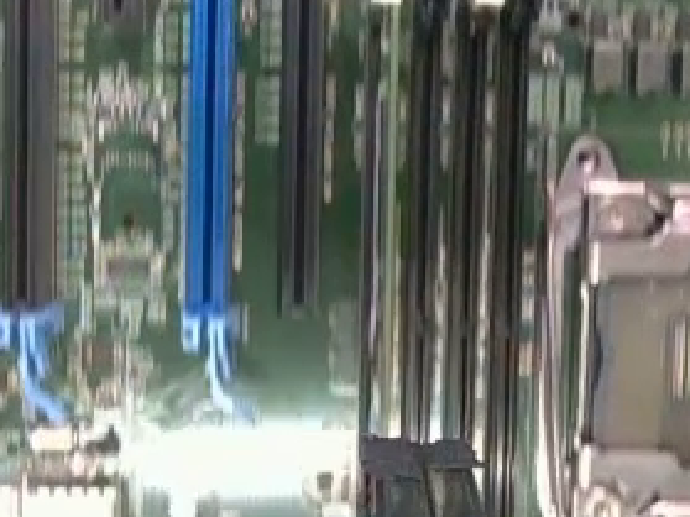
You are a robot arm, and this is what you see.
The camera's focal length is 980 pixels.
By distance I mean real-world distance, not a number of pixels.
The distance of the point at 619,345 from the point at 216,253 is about 10 cm.
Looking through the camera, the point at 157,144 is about 22 cm away.
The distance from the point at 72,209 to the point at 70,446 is 6 cm.
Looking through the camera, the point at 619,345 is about 23 cm away.
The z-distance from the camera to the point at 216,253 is 22 cm.
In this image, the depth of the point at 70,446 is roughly 23 cm.
